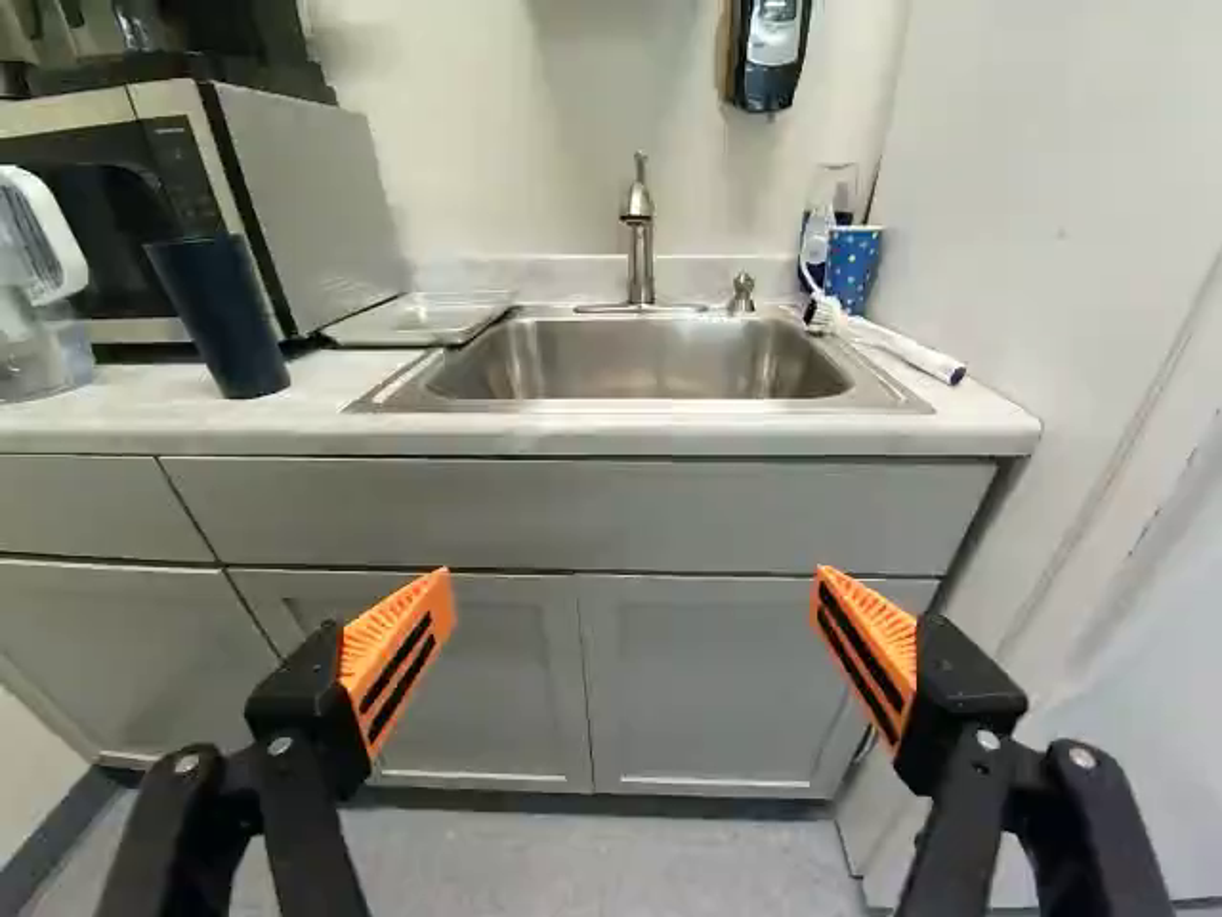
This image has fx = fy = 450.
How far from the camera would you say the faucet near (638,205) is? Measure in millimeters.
783mm
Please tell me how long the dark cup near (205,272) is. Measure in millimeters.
163mm
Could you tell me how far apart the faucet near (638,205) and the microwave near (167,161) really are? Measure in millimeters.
627mm
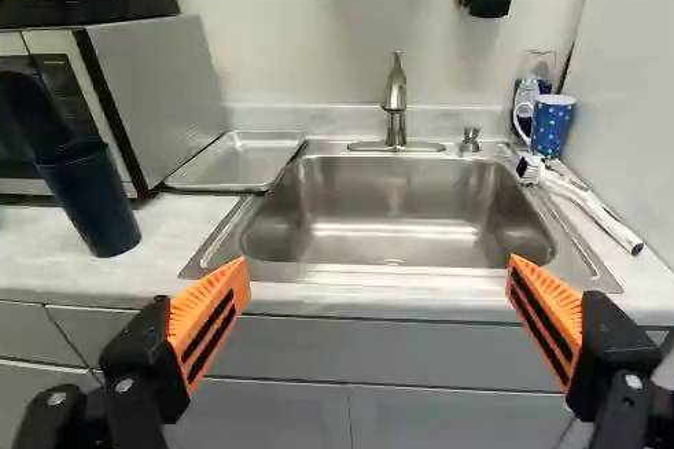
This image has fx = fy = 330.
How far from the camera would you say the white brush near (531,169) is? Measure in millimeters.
680mm
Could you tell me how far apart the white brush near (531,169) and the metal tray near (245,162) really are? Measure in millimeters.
658mm
